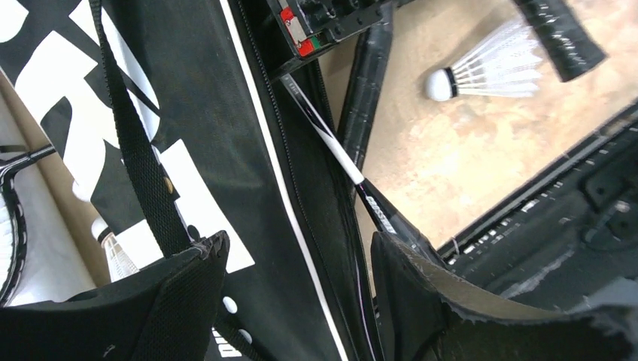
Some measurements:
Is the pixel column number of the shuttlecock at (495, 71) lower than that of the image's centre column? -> no
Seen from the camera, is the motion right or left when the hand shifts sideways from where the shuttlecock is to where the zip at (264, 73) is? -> left
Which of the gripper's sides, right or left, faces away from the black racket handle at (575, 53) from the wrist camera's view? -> left
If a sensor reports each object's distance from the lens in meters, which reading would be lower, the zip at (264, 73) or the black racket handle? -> the zip
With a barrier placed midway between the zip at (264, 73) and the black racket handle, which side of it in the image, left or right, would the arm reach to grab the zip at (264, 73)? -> left
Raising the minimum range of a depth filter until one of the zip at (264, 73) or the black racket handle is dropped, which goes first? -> the zip
